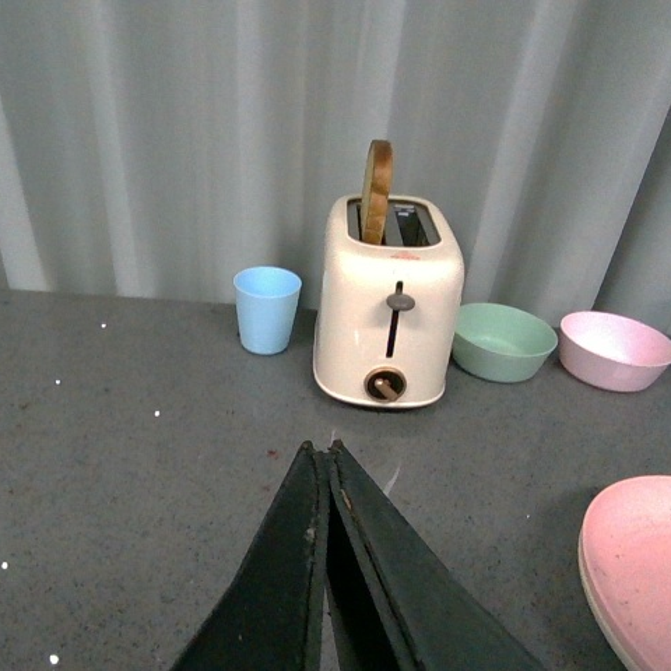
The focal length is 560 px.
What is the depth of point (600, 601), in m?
0.367
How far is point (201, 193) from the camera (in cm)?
70.2
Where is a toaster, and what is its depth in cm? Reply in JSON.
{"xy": [390, 294], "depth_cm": 49.0}
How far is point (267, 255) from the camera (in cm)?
72.0
